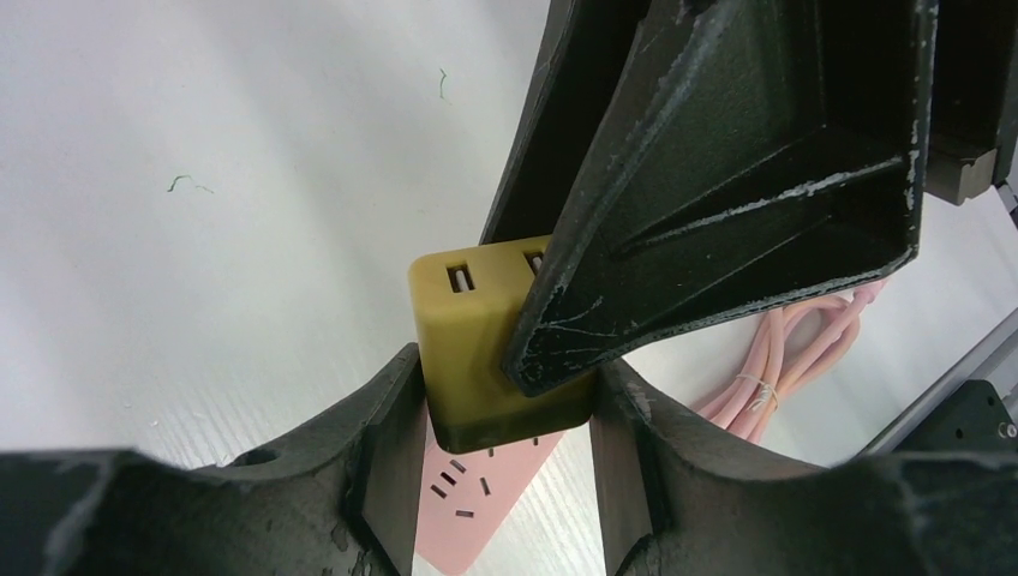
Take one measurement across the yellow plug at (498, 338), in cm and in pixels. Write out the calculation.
True size ≈ 4.9 cm
Opposite edges: (478, 246), (521, 438)
Size in the image = √((521 - 478)² + (438 - 246)²) = 197 px
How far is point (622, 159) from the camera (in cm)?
8.1
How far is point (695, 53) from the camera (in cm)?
7.0
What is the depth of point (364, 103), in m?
0.260
